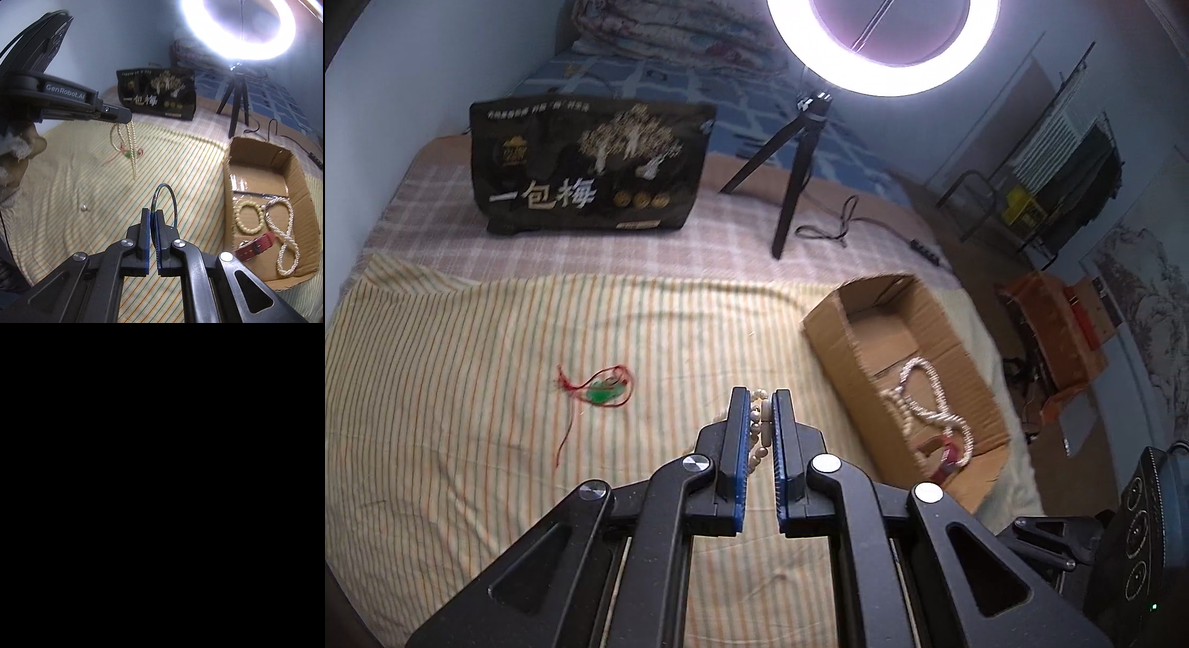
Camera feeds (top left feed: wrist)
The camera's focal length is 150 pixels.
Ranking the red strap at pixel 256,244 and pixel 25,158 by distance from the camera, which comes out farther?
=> red strap at pixel 256,244
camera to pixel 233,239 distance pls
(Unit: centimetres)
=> 14.7
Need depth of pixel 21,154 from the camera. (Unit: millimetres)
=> 90
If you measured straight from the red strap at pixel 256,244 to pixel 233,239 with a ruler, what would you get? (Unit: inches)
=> 1.3
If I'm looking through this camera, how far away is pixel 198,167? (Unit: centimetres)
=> 30.6
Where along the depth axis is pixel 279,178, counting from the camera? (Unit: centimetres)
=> 26.5
